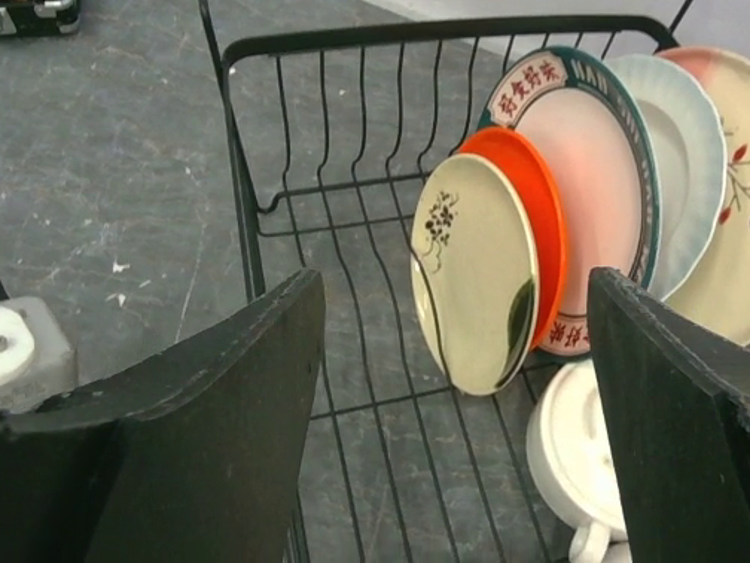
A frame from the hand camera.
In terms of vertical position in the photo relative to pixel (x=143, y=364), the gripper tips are further up.
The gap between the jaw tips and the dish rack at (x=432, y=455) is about 30.4 cm.
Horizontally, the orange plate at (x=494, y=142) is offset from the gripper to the right.
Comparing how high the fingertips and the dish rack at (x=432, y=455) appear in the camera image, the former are higher.
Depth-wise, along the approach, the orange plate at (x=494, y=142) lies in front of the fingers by 21.8 cm.
